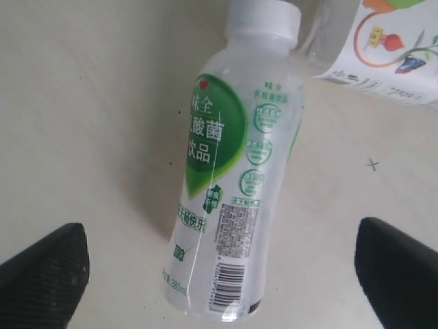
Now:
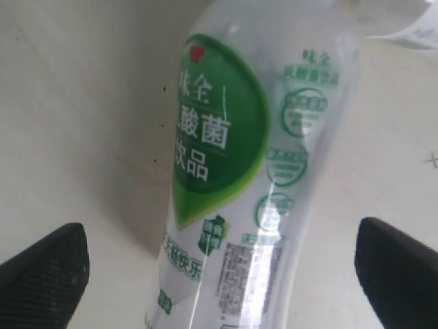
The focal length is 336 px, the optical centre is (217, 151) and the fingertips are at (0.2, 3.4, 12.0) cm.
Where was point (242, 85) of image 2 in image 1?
[231, 102]
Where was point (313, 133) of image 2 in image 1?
[274, 131]
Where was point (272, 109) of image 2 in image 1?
[248, 116]
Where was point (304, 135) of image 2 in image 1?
[268, 132]
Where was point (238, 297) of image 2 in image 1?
[229, 243]
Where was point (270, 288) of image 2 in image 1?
[251, 238]
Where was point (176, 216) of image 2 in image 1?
[188, 190]
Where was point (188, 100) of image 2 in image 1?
[198, 113]
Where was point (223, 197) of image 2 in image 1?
[219, 173]
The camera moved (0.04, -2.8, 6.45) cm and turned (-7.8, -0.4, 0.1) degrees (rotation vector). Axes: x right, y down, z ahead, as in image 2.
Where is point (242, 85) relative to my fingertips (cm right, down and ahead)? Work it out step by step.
Same point in image 1: (231, 102)
Lens distortion: small
Without the rotation = (231, 102) rotated by (7.8, 0.4, -0.1) degrees = (234, 54)
Shift in y = 54 - 85 = -31 px
Pixels from centre = 54 - 151 = -97 px
Depth = (focal length * move down - pixels from centre * move ahead) / shift = (336 * (-2.8) - (-97) * 6.45) / (-31) = (-940.8 - (-625.65)) / (-31) = -315.15 / (-31) = 10.2 cm
Right of the camera = (x - centre x) * depth / focal length = (242 - 217) * 10.2 / 336 = 0.8 cm
Down from the camera = (y - centre y) * depth / focal length = (85 - 151) * 10.2 / 336 = -2.0 cm
From the fingertips = (right, down, depth) - fingertips = (0.8, -2.0, 10.2) - (0.2, 3.4, 12.0) = (0.6, -5.4, -1.8) cm
If I closed now, would that point be between the fingertips? no
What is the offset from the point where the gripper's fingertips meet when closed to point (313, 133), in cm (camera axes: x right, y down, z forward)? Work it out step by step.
Same point in image 1: (274, 131)
Lens distortion: small
Without the rotation = (274, 131) rotated by (7.8, 0.4, -0.1) degrees = (277, 84)
Shift in y = 84 - 133 = -49 px
Pixels from centre = 84 - 151 = -67 px
Depth = (focal length * move down - pixels from centre * move ahead) / shift = (336 * (-2.8) - (-67) * 6.45) / (-49) = (-940.8 - (-432.15)) / (-49) = -508.65 / (-49) = 10.4 cm
Right of the camera = (x - centre x) * depth / focal length = (313 - 217) * 10.4 / 336 = 3.0 cm
Down from the camera = (y - centre y) * depth / focal length = (133 - 151) * 10.4 / 336 = -0.6 cm
From the fingertips = (right, down, depth) - fingertips = (3.0, -0.6, 10.4) - (0.2, 3.4, 12.0) = (2.8, -4.0, -1.6) cm
If I closed now, would that point be between the fingertips? no
